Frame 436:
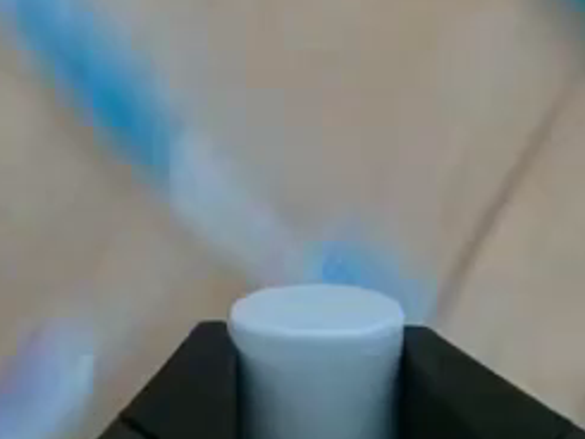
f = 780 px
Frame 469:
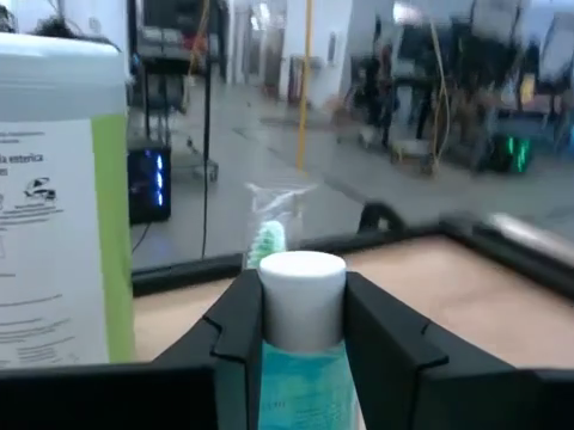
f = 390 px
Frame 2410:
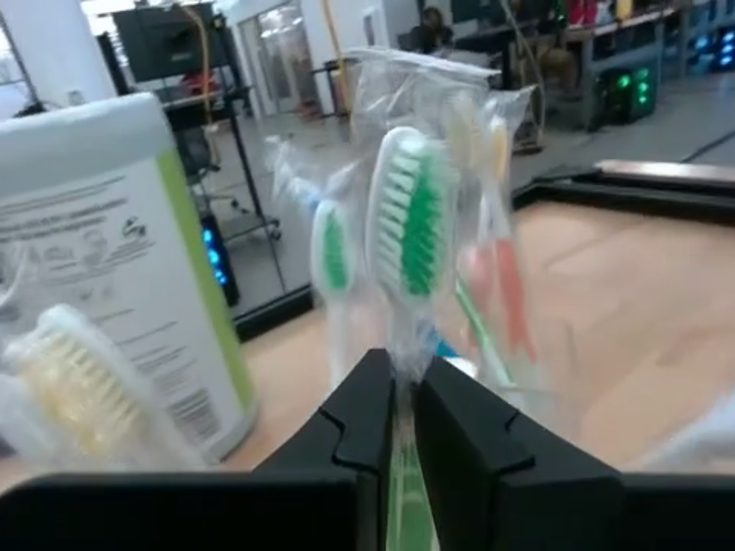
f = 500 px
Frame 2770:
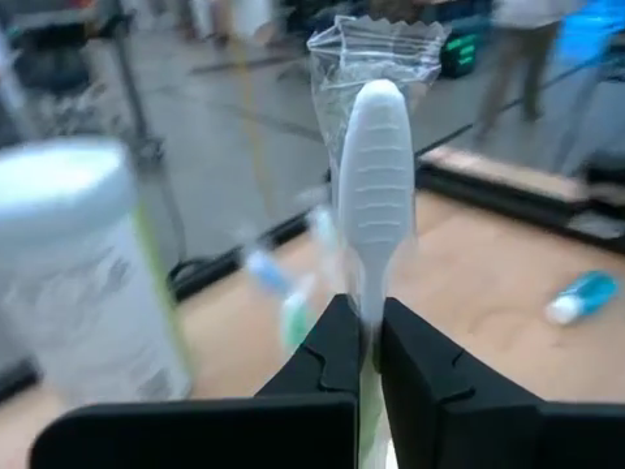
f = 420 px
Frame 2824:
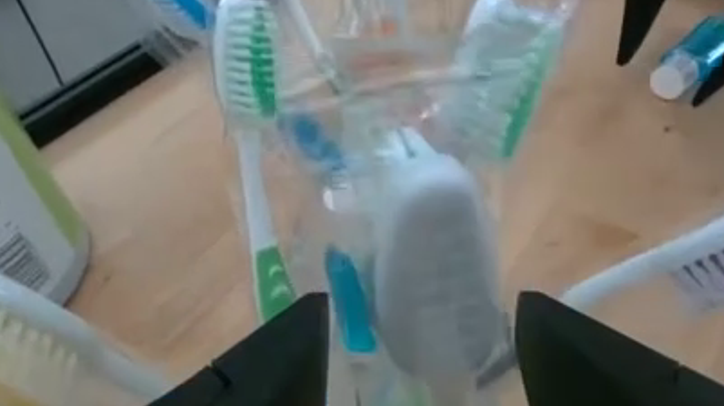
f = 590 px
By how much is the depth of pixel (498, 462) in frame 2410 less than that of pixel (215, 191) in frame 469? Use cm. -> 266.4 cm
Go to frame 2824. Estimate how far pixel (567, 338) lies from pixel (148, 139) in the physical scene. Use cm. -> 35.1 cm
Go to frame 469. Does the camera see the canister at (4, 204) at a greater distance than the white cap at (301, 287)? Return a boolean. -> true
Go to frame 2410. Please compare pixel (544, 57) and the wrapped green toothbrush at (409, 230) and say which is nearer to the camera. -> the wrapped green toothbrush at (409, 230)
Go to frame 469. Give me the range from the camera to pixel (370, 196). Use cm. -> 290.7 cm
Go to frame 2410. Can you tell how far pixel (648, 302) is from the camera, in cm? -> 38.0 cm
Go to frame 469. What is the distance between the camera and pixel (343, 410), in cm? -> 10.5 cm
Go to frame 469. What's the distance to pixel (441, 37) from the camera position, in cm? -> 411.0 cm
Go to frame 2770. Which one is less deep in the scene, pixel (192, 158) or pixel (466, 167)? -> pixel (466, 167)
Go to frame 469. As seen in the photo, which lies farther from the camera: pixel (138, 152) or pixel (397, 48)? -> pixel (397, 48)
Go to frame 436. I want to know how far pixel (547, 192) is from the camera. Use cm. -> 21.3 cm
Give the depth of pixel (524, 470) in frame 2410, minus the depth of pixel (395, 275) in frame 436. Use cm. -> -13.7 cm
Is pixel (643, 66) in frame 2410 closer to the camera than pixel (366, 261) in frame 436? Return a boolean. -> false
